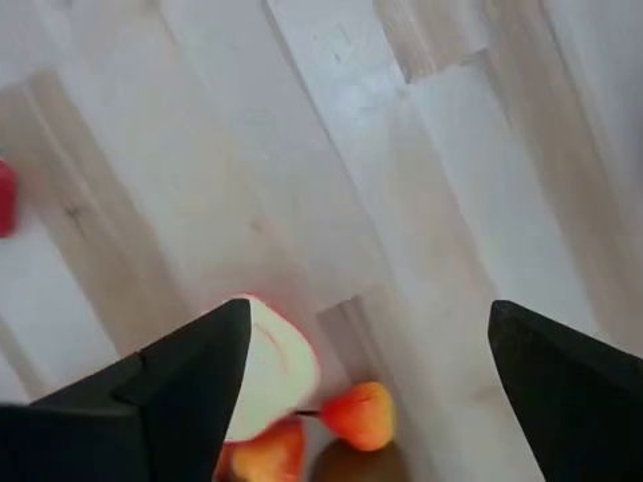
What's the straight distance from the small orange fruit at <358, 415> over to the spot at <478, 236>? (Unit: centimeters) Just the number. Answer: 10.5
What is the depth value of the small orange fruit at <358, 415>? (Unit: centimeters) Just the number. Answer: 19.9
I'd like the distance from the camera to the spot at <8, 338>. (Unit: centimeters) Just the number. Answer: 20.0
